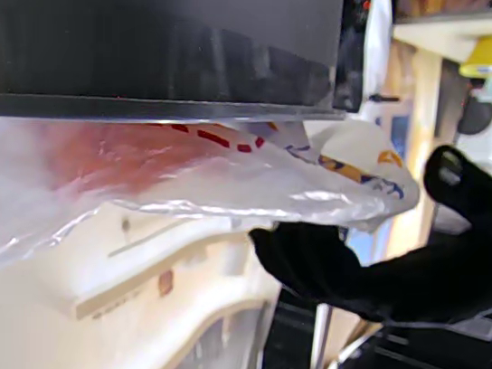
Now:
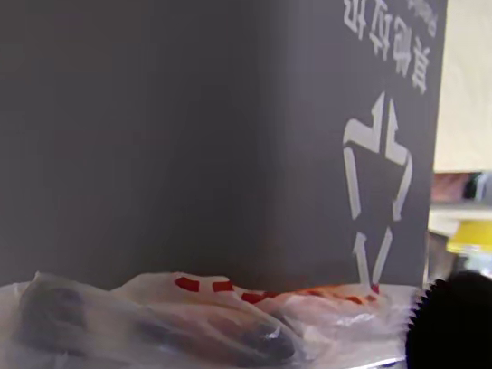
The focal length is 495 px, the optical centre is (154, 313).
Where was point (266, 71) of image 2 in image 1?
out of view
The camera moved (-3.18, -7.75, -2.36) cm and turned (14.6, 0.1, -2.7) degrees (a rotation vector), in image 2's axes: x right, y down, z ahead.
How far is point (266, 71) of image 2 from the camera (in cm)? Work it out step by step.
Same point in image 1: out of view, so can't triangulate
Depth by eye ≈ 14.0 cm
